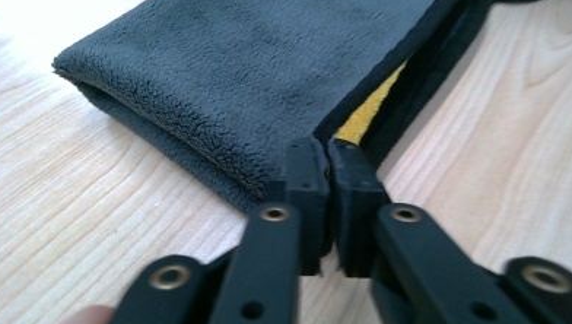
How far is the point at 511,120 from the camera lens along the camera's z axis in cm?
13.8

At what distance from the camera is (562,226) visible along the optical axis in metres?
0.11

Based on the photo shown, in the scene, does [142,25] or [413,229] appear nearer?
[413,229]

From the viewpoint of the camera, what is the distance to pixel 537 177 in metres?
0.12

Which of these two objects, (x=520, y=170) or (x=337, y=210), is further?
(x=520, y=170)

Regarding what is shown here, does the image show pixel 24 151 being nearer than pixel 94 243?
No

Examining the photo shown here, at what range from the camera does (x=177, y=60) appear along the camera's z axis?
0.14 meters

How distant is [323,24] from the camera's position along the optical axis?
0.16 m

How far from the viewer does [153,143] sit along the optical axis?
0.14 meters

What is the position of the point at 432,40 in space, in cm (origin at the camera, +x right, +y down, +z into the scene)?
(7.7, -6.4, 16.4)

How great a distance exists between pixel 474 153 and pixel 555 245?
42mm

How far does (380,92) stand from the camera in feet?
0.45

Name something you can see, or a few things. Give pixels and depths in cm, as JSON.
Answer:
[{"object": "towel", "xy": [272, 57], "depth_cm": 14.5}]

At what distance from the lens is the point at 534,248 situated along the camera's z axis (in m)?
0.11

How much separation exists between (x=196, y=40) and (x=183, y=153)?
0.185 feet

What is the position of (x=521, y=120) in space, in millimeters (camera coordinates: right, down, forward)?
(104, -18, 137)

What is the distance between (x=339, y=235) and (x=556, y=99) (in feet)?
0.44
